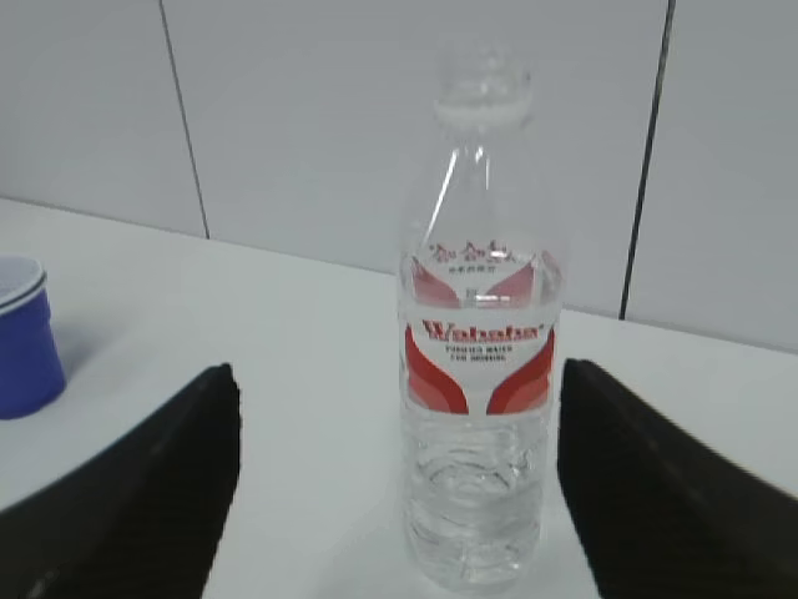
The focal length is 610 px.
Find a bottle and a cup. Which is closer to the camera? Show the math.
Bottle: pixel (480, 412), depth ≈ 22.0 cm
Cup: pixel (20, 350), depth ≈ 37.6 cm
Comparison: 22.0 < 37.6
Closer to the camera: bottle
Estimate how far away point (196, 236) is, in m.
0.63
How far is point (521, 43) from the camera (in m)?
0.40
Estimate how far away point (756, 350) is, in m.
0.42
